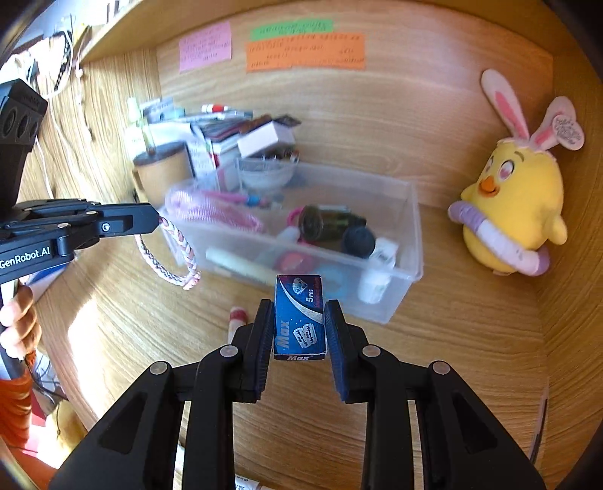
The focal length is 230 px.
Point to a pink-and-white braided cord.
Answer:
(166, 260)

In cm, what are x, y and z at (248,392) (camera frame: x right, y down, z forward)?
(-1.6, 4.6, 6.4)

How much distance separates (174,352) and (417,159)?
410mm

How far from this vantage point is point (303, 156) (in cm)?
39.5

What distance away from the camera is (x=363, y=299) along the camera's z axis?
185 millimetres

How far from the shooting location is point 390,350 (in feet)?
0.584

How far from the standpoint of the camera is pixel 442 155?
0.952 feet

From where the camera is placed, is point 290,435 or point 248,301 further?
point 248,301

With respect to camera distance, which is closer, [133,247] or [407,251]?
[407,251]

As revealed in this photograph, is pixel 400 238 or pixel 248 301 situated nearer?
pixel 248 301

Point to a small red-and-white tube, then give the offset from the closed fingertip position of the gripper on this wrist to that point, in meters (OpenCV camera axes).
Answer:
(236, 319), offset (-0.054, 0.024, 0.066)

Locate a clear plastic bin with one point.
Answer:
[409,241]

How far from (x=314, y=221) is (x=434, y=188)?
0.784ft

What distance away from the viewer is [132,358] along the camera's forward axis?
0.168 m

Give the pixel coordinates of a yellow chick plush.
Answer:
(513, 204)

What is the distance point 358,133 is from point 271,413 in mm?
381

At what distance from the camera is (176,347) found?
184 millimetres

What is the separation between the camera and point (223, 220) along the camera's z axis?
208 millimetres

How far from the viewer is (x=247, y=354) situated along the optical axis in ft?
0.255

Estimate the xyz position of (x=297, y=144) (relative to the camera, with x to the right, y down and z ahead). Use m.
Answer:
(0.000, -0.187, 0.384)

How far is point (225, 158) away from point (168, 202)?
180mm
